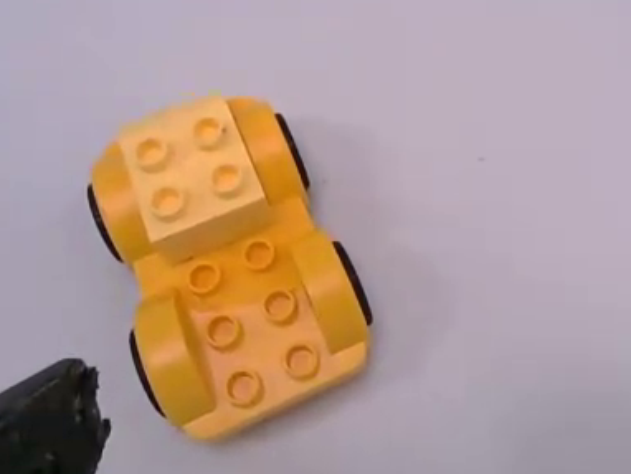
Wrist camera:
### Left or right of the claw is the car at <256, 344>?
left

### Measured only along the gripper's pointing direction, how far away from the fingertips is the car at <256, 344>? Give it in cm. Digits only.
6.2

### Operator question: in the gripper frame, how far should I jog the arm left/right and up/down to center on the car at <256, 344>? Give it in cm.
left 4.1, down 4.6

